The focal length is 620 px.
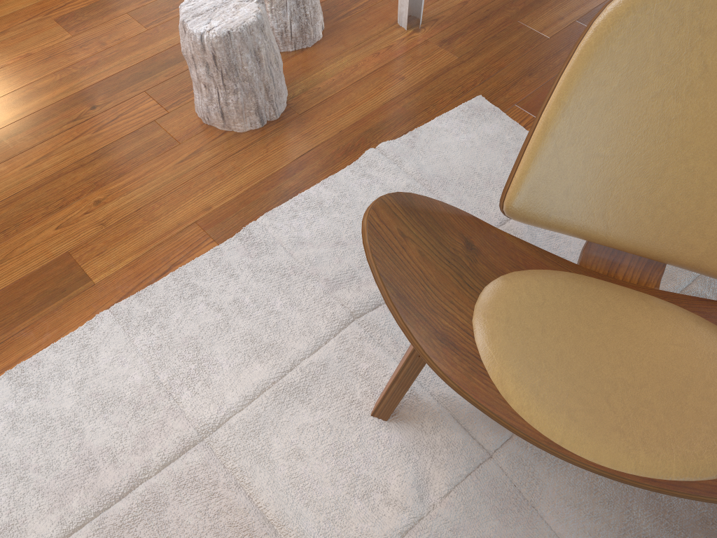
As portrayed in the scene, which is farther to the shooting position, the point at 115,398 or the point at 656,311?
the point at 115,398

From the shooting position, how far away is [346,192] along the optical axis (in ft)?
5.77

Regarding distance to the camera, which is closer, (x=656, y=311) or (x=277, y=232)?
(x=656, y=311)

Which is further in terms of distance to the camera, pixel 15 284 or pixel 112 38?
pixel 112 38

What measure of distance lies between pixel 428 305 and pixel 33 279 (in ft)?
3.59

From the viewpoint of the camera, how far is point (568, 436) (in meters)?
0.97

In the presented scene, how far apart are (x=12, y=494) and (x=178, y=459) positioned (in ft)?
1.10

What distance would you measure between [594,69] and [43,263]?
1.38 meters

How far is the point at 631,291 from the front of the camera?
1.25 m

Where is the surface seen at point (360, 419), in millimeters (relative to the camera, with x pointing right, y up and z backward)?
(4, -329, -1359)

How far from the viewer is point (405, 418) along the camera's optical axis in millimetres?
1360

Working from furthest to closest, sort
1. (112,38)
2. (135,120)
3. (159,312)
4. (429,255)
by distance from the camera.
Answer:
(112,38) > (135,120) > (159,312) > (429,255)

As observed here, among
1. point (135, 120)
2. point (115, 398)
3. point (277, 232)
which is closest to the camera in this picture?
point (115, 398)

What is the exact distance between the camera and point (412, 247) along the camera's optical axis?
1.06m

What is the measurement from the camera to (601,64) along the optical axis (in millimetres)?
1135

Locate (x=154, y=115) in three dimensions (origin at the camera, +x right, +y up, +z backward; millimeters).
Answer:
(-640, 480, -1947)

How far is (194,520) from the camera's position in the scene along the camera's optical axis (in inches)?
48.6

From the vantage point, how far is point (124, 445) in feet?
4.35

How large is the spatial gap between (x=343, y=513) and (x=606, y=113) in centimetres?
93

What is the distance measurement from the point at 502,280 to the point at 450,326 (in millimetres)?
190

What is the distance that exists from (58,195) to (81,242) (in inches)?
7.9

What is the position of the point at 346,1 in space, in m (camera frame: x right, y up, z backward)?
(-0.04, 1.01, -2.34)

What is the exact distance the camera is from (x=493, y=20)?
2.27m
